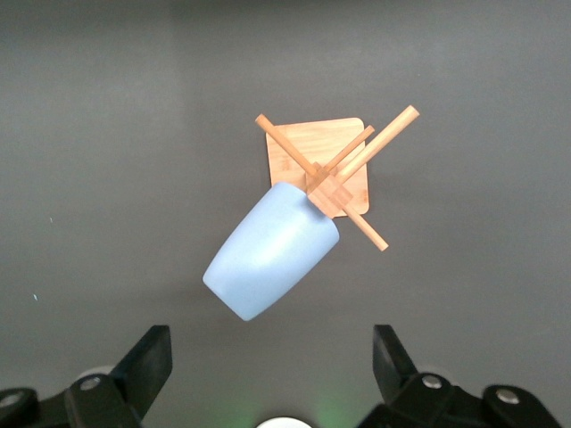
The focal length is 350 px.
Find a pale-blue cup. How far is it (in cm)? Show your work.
Position in the image: (284, 236)
Edge pixels: (240, 223), (298, 281)
Span in the image = √((298 - 240)² + (281 - 223)²) = 82 px
Actual span ≈ 6.8 cm
Depth = focal length · actual span / span in the image = 350 · 6.8 / 82 = 29.0 cm
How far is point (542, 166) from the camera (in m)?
0.57
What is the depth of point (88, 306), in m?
0.65
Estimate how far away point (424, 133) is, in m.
0.57
